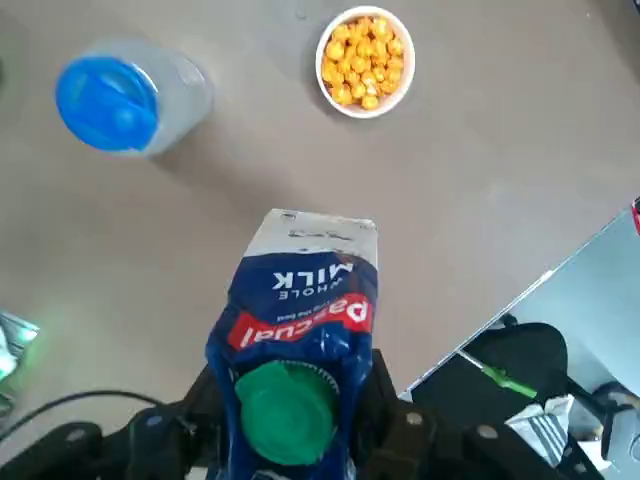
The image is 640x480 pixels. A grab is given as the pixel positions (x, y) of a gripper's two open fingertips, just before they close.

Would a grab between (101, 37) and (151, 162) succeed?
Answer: Yes

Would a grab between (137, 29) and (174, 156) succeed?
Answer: No

